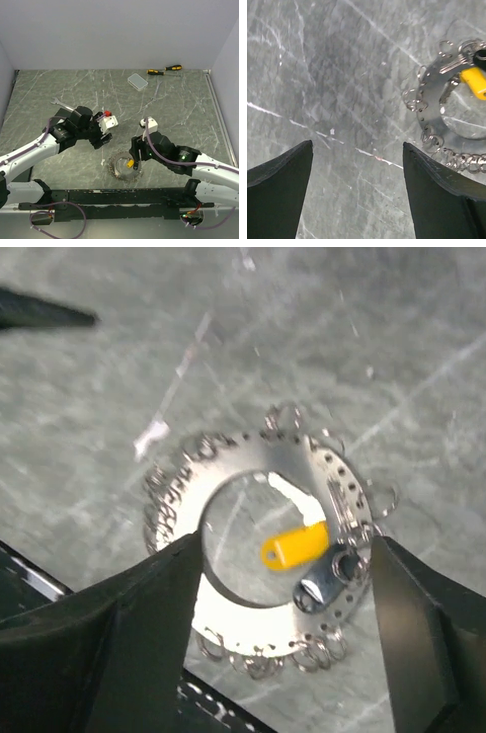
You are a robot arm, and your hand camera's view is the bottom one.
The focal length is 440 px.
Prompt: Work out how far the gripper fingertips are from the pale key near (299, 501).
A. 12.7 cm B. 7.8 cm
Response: A

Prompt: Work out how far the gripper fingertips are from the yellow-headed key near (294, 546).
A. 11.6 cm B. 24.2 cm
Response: A

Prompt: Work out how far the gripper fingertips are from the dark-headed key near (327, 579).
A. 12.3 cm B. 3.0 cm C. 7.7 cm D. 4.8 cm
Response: A

